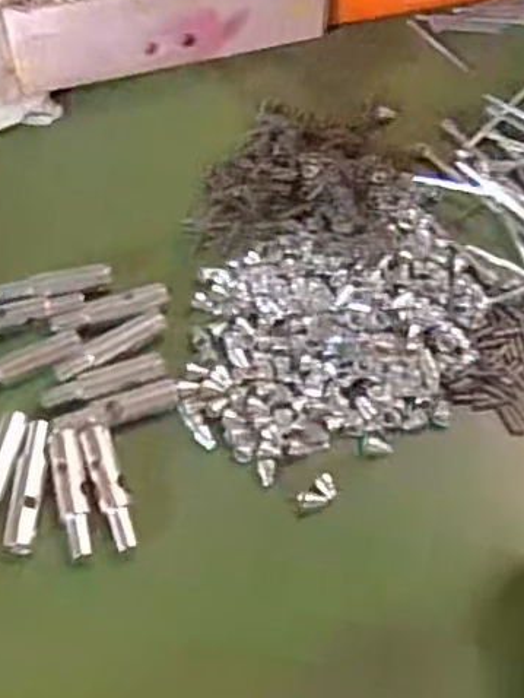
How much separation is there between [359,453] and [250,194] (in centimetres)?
13.4

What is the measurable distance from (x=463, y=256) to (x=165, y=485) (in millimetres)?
168

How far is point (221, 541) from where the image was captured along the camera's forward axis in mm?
317

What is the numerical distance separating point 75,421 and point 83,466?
0.020m

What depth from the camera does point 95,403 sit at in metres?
0.333

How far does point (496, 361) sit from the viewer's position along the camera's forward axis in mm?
350

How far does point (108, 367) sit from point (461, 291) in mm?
157

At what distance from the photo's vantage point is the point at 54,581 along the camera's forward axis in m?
0.306

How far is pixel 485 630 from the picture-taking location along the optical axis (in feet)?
0.985

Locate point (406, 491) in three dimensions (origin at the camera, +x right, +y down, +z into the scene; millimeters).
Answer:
(55, 55, 325)

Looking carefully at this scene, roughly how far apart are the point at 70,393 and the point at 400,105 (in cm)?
22.8

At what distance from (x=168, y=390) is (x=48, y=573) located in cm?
8.4

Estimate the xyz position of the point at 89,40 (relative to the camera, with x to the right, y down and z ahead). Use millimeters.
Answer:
(-87, -157, 404)

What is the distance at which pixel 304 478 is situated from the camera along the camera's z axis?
32.6 centimetres

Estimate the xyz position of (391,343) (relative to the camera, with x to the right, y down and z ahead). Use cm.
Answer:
(5.4, -0.2, 34.7)

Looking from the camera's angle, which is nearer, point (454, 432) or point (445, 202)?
point (454, 432)

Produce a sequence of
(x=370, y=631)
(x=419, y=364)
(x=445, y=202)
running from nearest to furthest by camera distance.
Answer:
(x=370, y=631)
(x=419, y=364)
(x=445, y=202)

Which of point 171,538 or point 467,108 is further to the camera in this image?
point 467,108

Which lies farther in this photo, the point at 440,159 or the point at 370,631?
the point at 440,159

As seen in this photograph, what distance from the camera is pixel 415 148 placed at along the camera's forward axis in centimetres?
40.7

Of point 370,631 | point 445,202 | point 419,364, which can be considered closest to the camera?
point 370,631

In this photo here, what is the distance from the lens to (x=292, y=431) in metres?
0.333

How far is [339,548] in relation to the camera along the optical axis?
0.317 metres
